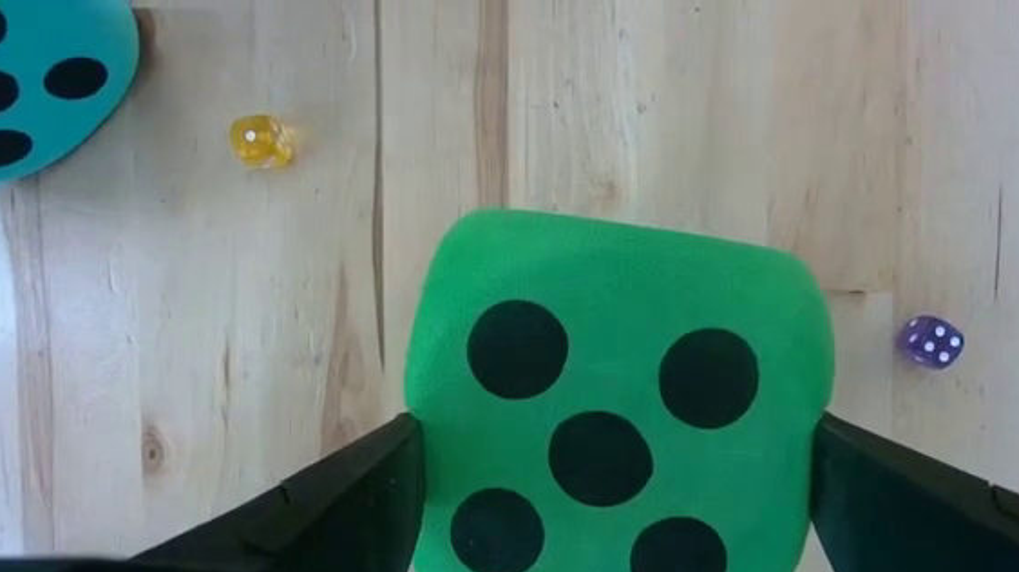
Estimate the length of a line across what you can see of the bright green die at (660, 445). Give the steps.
Actual size ~ 6.9 cm
Edges: (409, 407), (808, 468)
Size in the image = sqrt((808 - 409)**2 + (468 - 407)**2) = 404 px
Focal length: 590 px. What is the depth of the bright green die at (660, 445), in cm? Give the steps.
Distance from the camera = focal length * actual size / size in the image = 590 * 6.9 / 404 = 10.1 cm
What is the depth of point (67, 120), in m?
0.188
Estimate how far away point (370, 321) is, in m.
0.202
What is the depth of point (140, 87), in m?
0.201
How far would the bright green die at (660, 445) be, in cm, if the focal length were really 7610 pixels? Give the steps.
Distance from the camera = focal length * actual size / size in the image = 7610 * 6.9 / 404 = 130.0 cm
